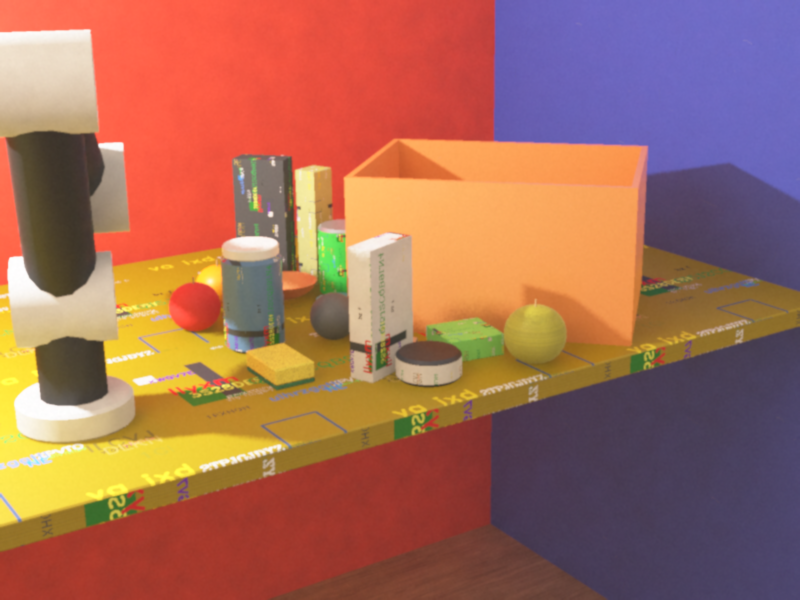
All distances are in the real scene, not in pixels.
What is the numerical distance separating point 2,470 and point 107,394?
16.0 centimetres

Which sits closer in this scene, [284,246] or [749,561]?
[284,246]

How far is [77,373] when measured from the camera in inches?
55.77

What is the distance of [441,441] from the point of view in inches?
103.35

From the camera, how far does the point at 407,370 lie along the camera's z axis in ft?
5.116

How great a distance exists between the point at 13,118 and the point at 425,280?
0.675 metres

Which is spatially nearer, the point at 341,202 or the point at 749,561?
the point at 749,561

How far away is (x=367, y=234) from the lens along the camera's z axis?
1732mm

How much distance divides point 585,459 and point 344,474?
0.483 meters

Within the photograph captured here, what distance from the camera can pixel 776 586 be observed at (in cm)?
207.0

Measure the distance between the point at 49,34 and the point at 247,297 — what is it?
512 mm

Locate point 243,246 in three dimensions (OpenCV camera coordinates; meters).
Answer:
(-0.209, -0.072, 1.659)

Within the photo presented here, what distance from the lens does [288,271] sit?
197.7 centimetres

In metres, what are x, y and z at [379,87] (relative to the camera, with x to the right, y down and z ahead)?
(-0.038, -0.398, 2.323)

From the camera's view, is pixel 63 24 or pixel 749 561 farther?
pixel 749 561

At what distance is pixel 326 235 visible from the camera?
188.6 centimetres

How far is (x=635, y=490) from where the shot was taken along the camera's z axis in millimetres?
2329

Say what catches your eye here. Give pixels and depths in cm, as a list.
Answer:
- box (469, 337): 164.6 cm
